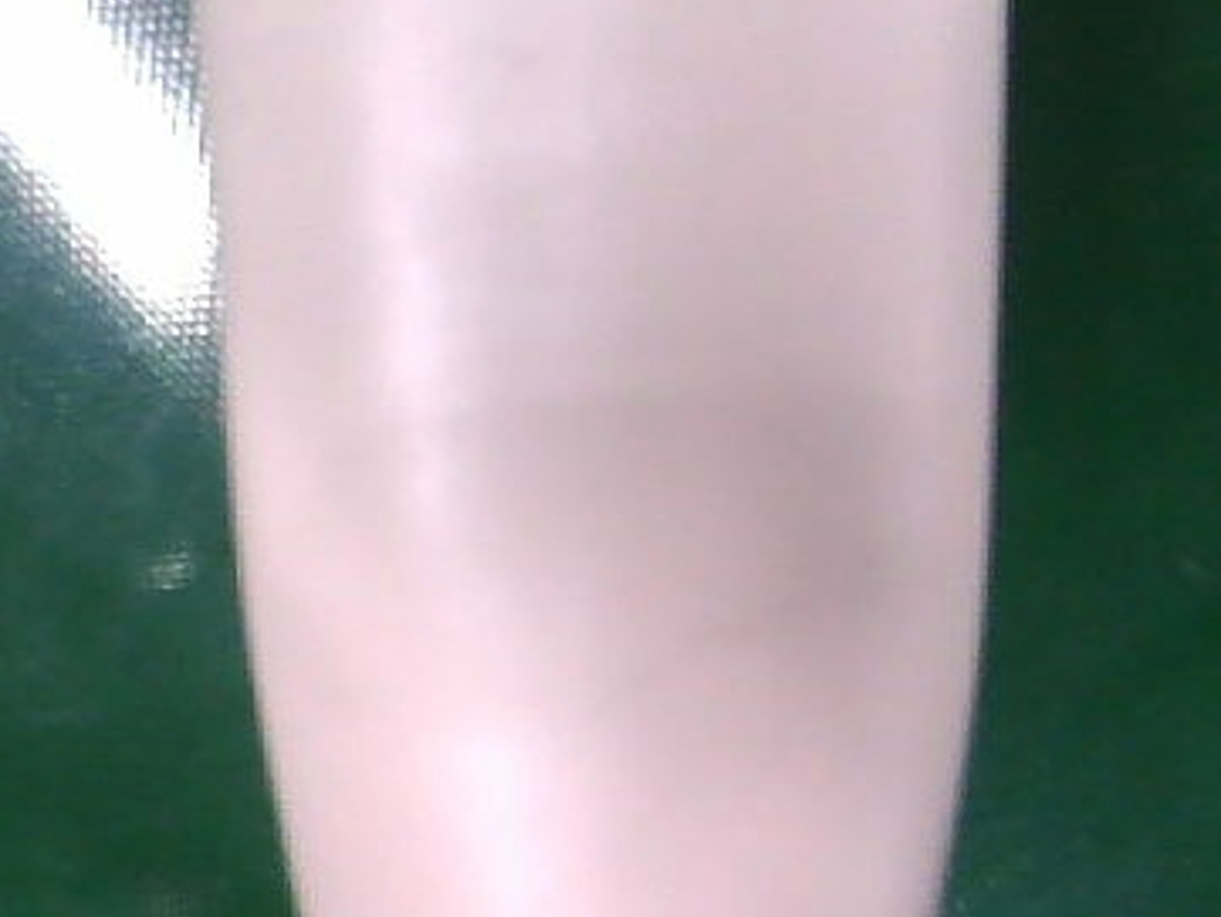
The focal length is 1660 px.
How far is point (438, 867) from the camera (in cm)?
8.0
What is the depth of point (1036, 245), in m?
0.145
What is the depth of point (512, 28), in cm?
6.9
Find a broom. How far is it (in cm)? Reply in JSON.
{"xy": [596, 543], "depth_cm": 7.4}
